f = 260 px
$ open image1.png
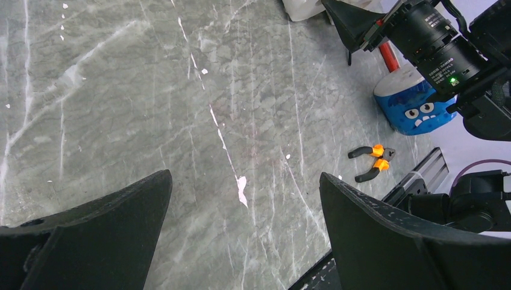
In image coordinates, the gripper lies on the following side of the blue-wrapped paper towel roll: left.
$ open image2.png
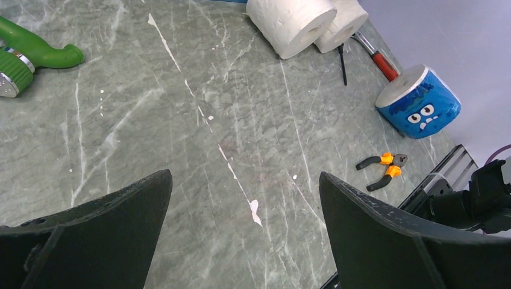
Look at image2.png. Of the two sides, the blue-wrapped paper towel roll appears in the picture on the right.
